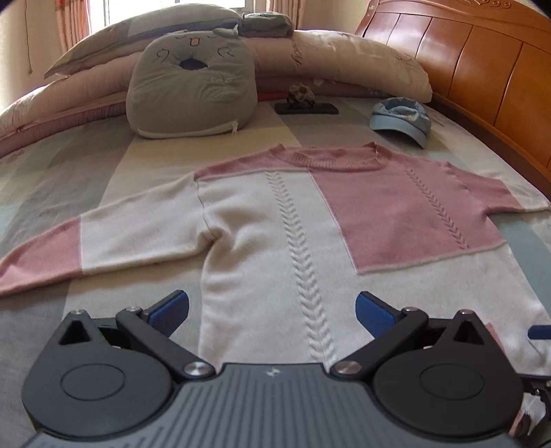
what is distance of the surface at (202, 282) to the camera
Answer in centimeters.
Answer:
23.9
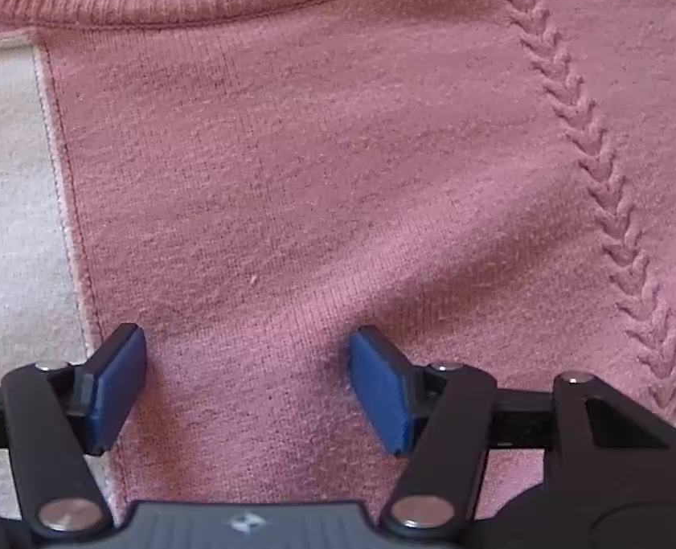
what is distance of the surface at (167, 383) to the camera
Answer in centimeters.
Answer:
16.0
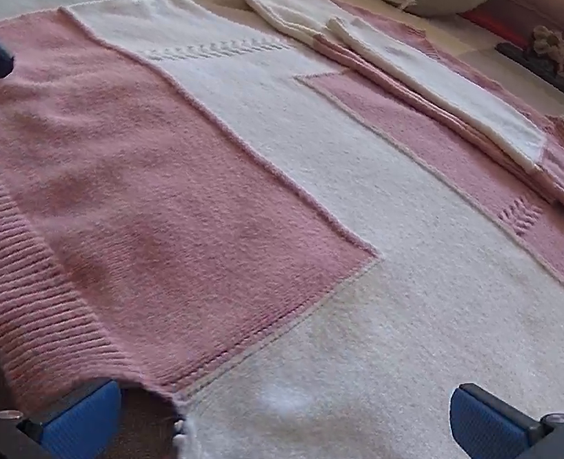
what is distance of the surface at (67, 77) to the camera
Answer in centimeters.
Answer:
28.0
